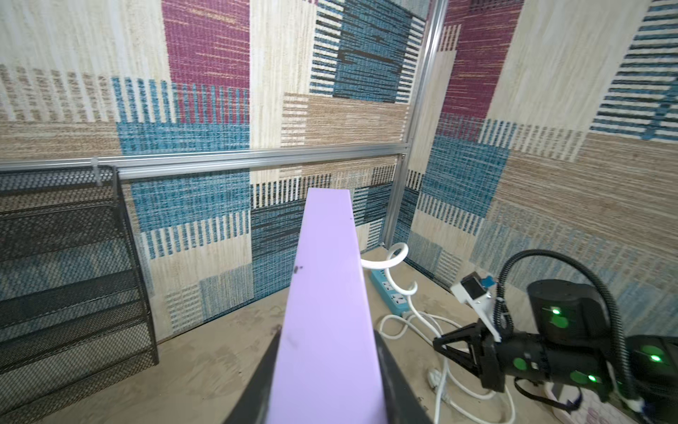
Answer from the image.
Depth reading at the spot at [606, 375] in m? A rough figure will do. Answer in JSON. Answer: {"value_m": 0.30}
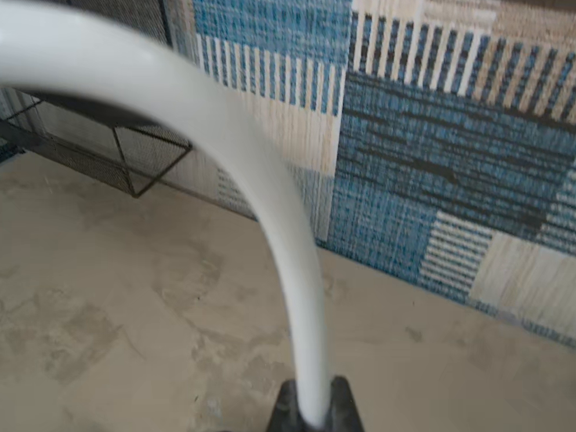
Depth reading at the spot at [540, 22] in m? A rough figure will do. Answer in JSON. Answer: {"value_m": 0.32}
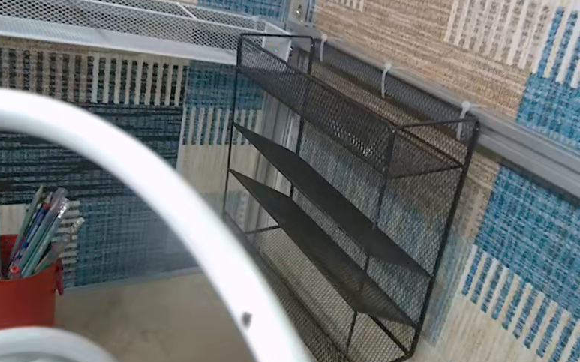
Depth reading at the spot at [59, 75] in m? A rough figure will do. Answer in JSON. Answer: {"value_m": 0.71}
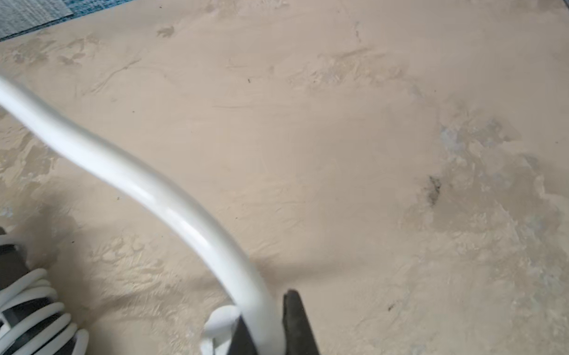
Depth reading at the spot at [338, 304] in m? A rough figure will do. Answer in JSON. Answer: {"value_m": 0.23}
